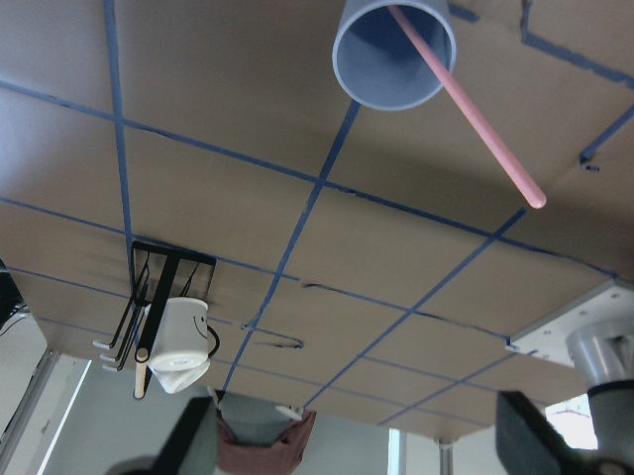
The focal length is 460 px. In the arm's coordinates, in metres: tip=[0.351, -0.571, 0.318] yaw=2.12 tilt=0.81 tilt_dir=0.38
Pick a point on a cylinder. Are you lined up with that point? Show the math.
Cylinder: at (381, 71)
Where the gripper would land if lowered vertically: above the picture
Error right in the picture ≈ -0.004 m
Error up in the picture ≈ -0.028 m
Picture right, in the arm's axes = (cos(yaw), sin(yaw)) = (cos(2.12), sin(2.12)) = (-0.522, 0.853)
Picture up, in the arm's axes = (-sin(yaw), cos(yaw)) = (-0.853, -0.522)
Move = error right × picture right + error up × picture up = -0.004 × (-0.522, 0.853) + (-0.028) × (-0.853, -0.522) = (0.026, 0.011) m
Target = tip + move = (0.351, -0.571) + (0.026, 0.011) = (0.377, -0.560) m
Length of the move = √(0.026² + 0.011²) = 0.028 m
Lined up (within 0.02 m)? 0.028 ≥ 0.02, so no
